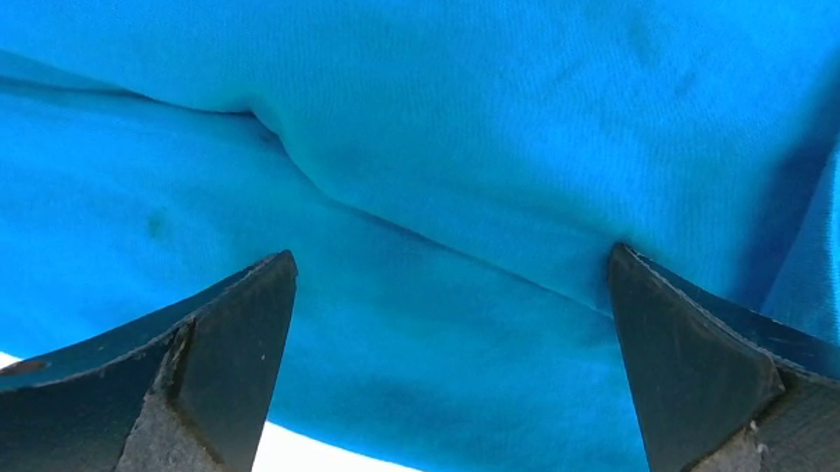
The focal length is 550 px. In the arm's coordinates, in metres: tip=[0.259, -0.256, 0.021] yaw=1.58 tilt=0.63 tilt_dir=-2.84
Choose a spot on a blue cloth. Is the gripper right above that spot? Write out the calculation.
Blue cloth: pixel (440, 77)
Going straight down, the gripper lands at: (453, 255)
Error right in the picture ~ -0.003 m
Error up in the picture ~ 0.049 m
Picture right, in the arm's axes = (cos(yaw), sin(yaw)) = (cos(1.58), sin(1.58)) = (-0.009, 1.000)
Picture up, in the arm's axes = (-sin(yaw), cos(yaw)) = (-1.000, -0.009)
Move = error right * picture right + error up * picture up = -0.003 * (-0.009, 1.000) + 0.049 * (-1.000, -0.009) = (-0.049, -0.003) m
New position = tip + move = (0.259, -0.256) + (-0.049, -0.003) = (0.210, -0.259) m
Length of the move = sqrt((-0.049)**2 + (-0.003)**2) = 0.049 m
Lined up (within 0.02 m)? 0.049 >= 0.02, so no
